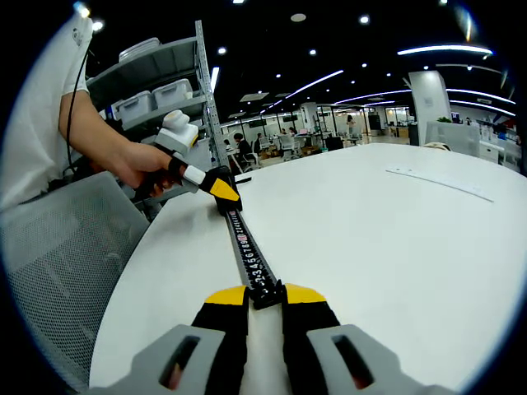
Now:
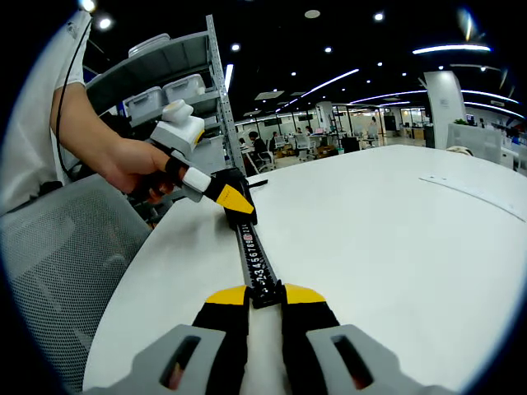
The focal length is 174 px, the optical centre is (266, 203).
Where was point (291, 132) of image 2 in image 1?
[275, 133]
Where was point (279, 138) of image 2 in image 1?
[264, 139]
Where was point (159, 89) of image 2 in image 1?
[148, 93]
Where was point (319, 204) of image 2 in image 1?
[293, 194]
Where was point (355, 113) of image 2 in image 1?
[339, 113]
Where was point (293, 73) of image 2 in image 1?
[278, 75]
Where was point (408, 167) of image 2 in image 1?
[379, 162]
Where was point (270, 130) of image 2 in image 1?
[255, 131]
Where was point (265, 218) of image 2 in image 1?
[249, 206]
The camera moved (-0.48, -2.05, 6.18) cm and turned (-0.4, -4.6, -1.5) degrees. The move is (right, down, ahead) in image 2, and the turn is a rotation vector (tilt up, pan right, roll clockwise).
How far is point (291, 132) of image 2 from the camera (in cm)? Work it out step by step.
Match in image 1: (275, 133)
Lens distortion: small
With the camera's turn undone = (275, 133) rotated by (0.4, 4.6, 1.5) degrees = (291, 131)
Disparity in y = 131 - 132 = -1 px, too small to triangulate
Estimated depth: about 562.2 cm
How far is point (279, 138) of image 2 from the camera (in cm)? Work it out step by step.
Match in image 1: (264, 139)
Lens distortion: small
With the camera's turn undone = (264, 139) rotated by (0.4, 4.6, 1.5) degrees = (280, 138)
Disparity in x = 280 - 279 = 1 px, too small to triangulate
Estimated depth: about 555.2 cm
